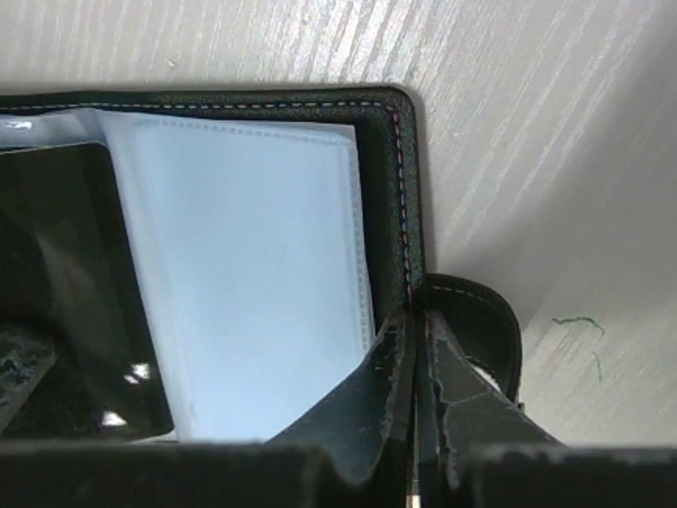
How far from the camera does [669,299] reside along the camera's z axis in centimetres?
12.9

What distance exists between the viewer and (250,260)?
15.6cm

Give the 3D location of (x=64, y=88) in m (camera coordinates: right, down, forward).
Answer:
(-0.062, -0.038, 0.163)

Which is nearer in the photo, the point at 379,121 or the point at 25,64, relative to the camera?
the point at 379,121

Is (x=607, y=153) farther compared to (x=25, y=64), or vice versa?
(x=25, y=64)

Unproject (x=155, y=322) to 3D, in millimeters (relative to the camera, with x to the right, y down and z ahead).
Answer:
(-45, 17, 175)

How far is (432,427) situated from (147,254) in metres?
0.102

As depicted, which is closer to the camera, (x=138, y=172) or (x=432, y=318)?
(x=432, y=318)

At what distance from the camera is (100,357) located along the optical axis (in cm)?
17.6

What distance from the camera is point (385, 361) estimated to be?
0.110 m

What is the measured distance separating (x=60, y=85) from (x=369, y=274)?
84 mm

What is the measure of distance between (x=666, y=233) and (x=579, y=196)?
0.060ft

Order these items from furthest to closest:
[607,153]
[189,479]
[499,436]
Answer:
[607,153] > [499,436] > [189,479]

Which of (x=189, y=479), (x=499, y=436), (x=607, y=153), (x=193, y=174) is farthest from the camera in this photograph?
(x=193, y=174)

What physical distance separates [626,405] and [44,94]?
0.490 feet

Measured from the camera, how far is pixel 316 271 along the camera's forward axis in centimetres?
15.0

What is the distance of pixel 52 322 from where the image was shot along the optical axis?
17.3 centimetres

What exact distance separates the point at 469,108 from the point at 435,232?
0.028 metres

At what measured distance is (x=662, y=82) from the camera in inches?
4.40

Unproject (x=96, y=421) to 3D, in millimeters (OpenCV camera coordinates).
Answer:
(-61, 43, 183)

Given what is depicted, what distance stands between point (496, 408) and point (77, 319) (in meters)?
0.119

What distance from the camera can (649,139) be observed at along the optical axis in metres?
0.117

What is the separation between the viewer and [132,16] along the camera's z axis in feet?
0.483
